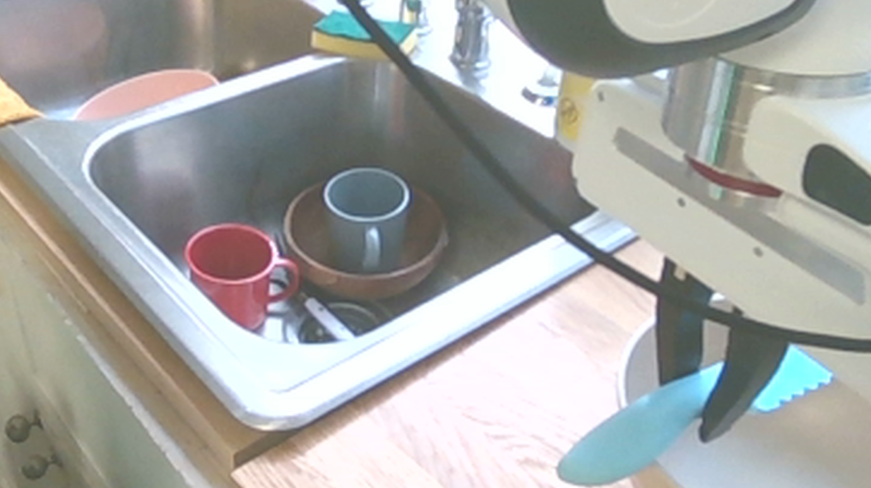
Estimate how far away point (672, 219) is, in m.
0.44
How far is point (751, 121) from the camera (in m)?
0.35
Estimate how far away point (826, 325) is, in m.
0.38
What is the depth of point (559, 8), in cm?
29.3
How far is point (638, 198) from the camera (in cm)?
45.9
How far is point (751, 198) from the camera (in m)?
0.40
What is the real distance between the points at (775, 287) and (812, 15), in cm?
12.4
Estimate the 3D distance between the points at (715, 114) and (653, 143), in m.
0.08
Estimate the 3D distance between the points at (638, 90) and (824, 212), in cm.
11.1
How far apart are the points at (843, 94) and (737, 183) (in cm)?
5.8
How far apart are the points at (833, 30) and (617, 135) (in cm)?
14.1
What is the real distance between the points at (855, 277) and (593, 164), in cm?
14.7
